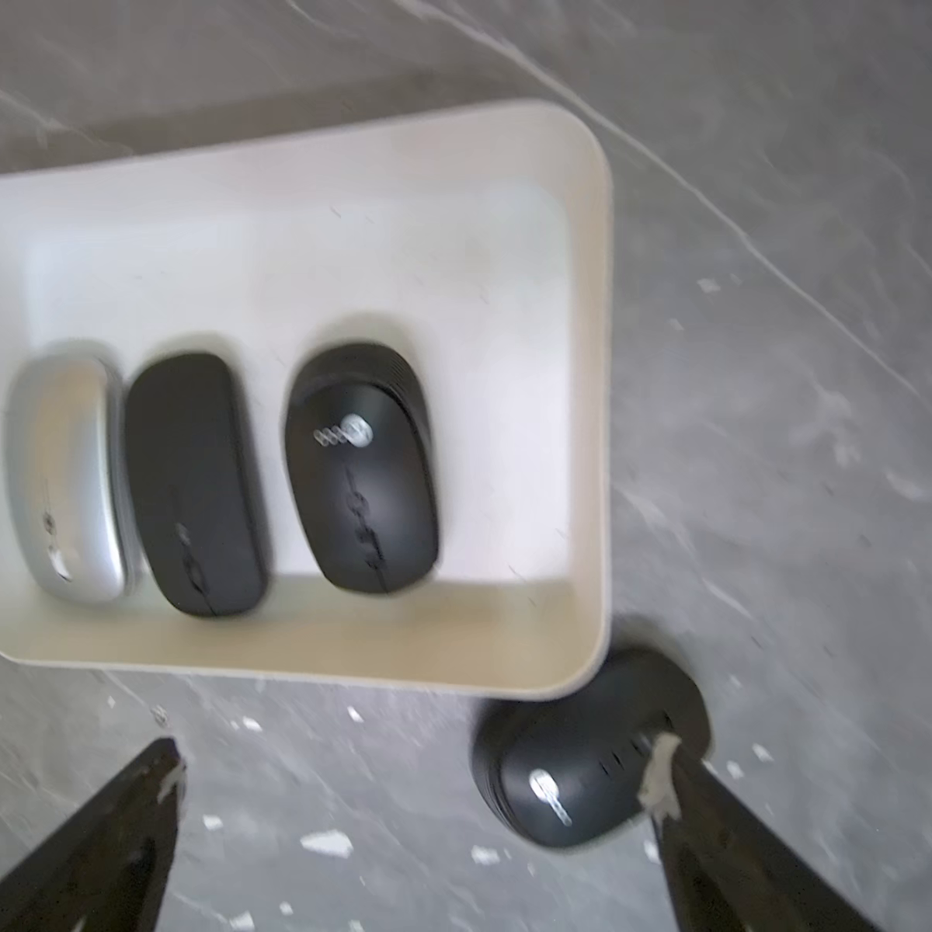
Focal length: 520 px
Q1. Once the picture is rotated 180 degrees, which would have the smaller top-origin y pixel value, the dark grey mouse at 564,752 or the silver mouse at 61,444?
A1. the dark grey mouse

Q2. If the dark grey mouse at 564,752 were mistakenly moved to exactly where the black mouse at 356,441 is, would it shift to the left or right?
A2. left

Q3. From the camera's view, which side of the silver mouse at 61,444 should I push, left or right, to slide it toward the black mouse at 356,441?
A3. left

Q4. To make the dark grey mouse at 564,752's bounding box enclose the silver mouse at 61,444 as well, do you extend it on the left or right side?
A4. left

